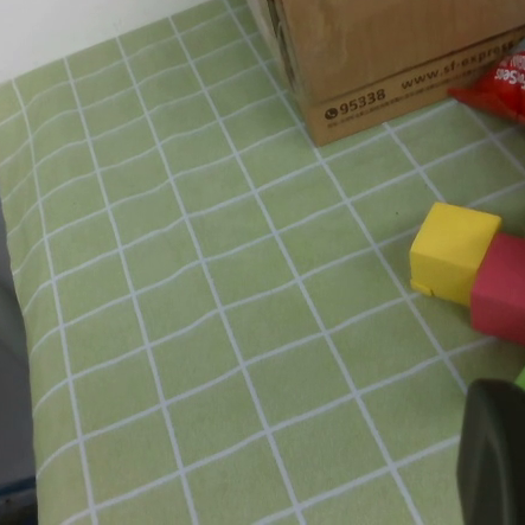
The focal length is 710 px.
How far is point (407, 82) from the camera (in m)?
0.455
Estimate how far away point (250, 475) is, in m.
0.356
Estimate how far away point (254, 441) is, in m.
0.367
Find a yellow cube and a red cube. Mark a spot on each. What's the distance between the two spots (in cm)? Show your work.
Yellow cube: at (450, 251), depth: about 36.1 cm
Red cube: at (516, 287), depth: about 33.9 cm
Difference in the image plane: about 2.9 cm
Depth difference = 36.1 - 33.9 = 2.2 cm
Straight-line distance = sqrt(difference in the image plane^2 + depth difference^2) = sqrt(2.9^2 + 2.2^2) = 3.6 cm
